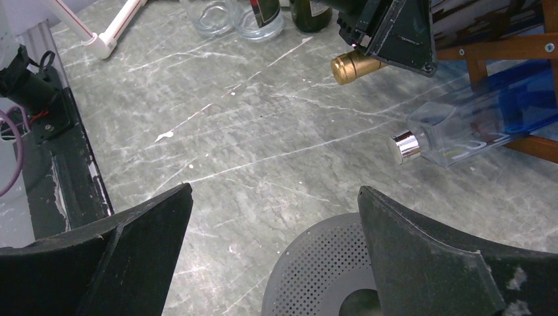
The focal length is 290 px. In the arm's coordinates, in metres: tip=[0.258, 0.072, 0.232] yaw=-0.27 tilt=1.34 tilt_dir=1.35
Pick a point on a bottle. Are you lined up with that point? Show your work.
Bottle: pixel (466, 123)
Spot straight below the gripper: (308, 245)
Gap right in the picture ≈ 0.167 m
Gap up in the picture ≈ 0.109 m
Picture right, in the arm's axes = (cos(yaw), sin(yaw)) = (cos(-0.27), sin(-0.27)) = (0.964, -0.267)
Picture up, in the arm's axes = (-sin(yaw), cos(yaw)) = (0.267, 0.964)
Move = gap right × picture right + gap up × picture up = 0.167 × (0.964, -0.267) + 0.109 × (0.267, 0.964) = (0.190, 0.060) m
Goal = tip + move = (0.258, 0.072) + (0.190, 0.060) = (0.448, 0.132) m
Length of the move = √(0.190² + 0.060²) = 0.199 m
Lined up (within 0.02 m)? 0.199 ≥ 0.02, so no
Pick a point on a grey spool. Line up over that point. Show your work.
Grey spool: pixel (322, 270)
Spot straight below the gripper: (308, 245)
Gap right in the picture ≈ 0.014 m
Gap up in the picture ≈ -0.023 m
Picture right, in the arm's axes = (cos(yaw), sin(yaw)) = (cos(-0.27), sin(-0.27)) = (0.964, -0.267)
Picture up, in the arm's axes = (-sin(yaw), cos(yaw)) = (0.267, 0.964)
Move = gap right × picture right + gap up × picture up = 0.014 × (0.964, -0.267) + (-0.023) × (0.267, 0.964) = (0.007, -0.026) m
Goal = tip + move = (0.258, 0.072) + (0.007, -0.026) = (0.265, 0.046) m
Length of the move = √(0.007² + (-0.026)²) = 0.027 m
Lined up already (within 0.02 m)? 0.027 ≥ 0.02, so no
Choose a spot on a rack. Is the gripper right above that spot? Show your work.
Rack: pixel (530, 46)
Spot straight below the gripper: (308, 245)
Gap right in the picture ≈ 0.215 m
Gap up in the picture ≈ 0.154 m
Picture right, in the arm's axes = (cos(yaw), sin(yaw)) = (cos(-0.27), sin(-0.27)) = (0.964, -0.267)
Picture up, in the arm's axes = (-sin(yaw), cos(yaw)) = (0.267, 0.964)
Move = gap right × picture right + gap up × picture up = 0.215 × (0.964, -0.267) + 0.154 × (0.267, 0.964) = (0.248, 0.091) m
Goal = tip + move = (0.258, 0.072) + (0.248, 0.091) = (0.506, 0.163) m
Length of the move = √(0.248² + 0.091²) = 0.264 m
Lined up (within 0.02 m)? 0.264 ≥ 0.02, so no
